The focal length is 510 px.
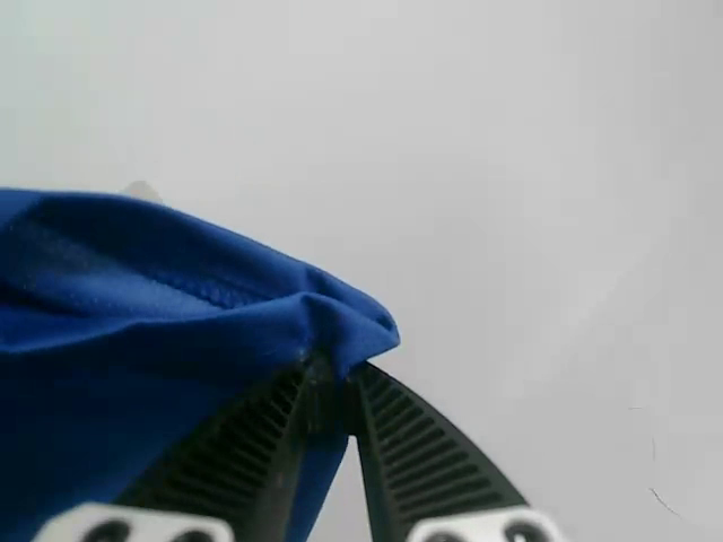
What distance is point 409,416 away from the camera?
10.3cm

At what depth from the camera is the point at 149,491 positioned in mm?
81

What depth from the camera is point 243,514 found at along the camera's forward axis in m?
0.080

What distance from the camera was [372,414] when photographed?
0.340 feet

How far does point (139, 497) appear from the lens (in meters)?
0.080

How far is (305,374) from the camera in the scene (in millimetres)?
118

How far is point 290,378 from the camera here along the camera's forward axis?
0.117 meters

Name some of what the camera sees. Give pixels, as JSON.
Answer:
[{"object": "pale wall", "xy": [507, 169]}]

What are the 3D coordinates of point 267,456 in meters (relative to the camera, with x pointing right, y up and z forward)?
(-0.016, -0.034, 0.093)

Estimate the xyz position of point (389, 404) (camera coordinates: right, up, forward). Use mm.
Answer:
(7, -29, 107)

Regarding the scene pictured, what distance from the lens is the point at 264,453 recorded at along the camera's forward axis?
9.3 centimetres
